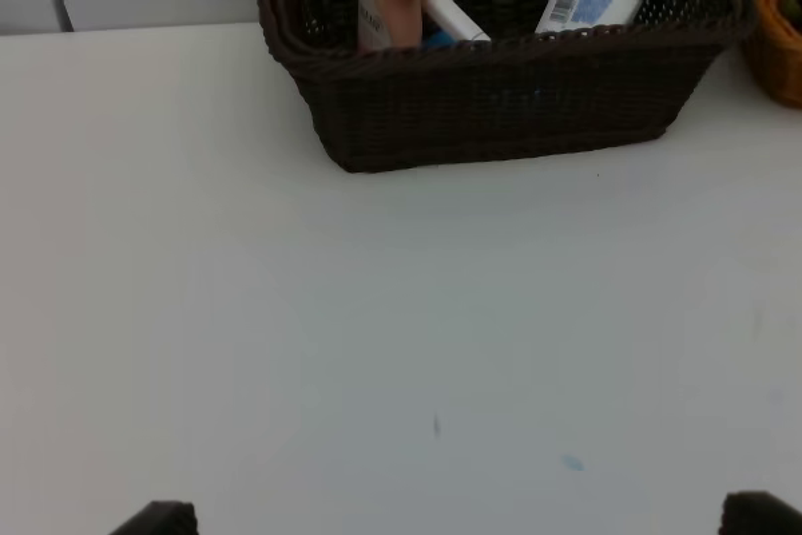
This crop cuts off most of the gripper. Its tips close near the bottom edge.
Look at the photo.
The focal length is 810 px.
Which way is the dark basket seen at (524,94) from the gripper, left or right?
Answer:
Right.
State the up/down offset of the dark basket from the gripper's pointing line in the gripper frame.
Answer:
Up by 15 mm.
What is the depth gap between the gripper fingertips and the dark basket, along the approach direction only?
Answer:
380 mm.
